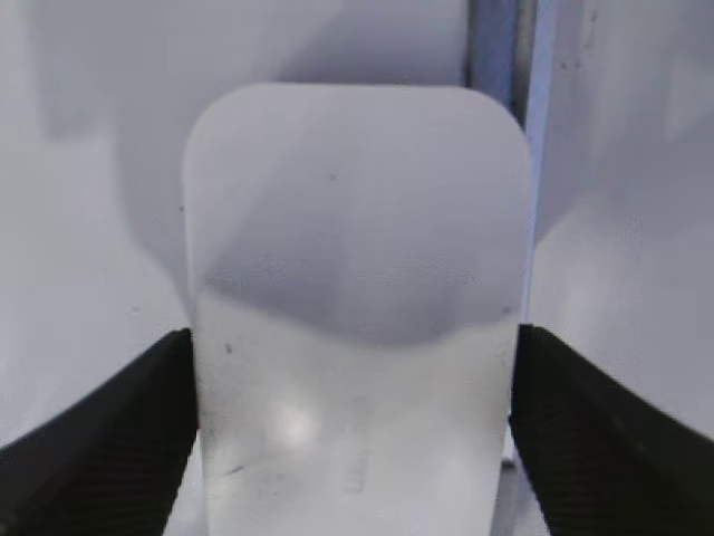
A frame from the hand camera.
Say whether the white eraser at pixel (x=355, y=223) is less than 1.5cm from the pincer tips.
No.
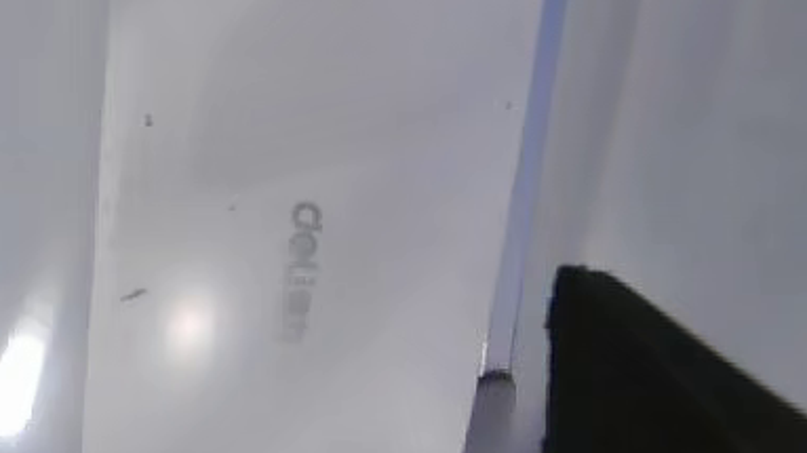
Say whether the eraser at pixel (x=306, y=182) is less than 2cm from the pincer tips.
No.
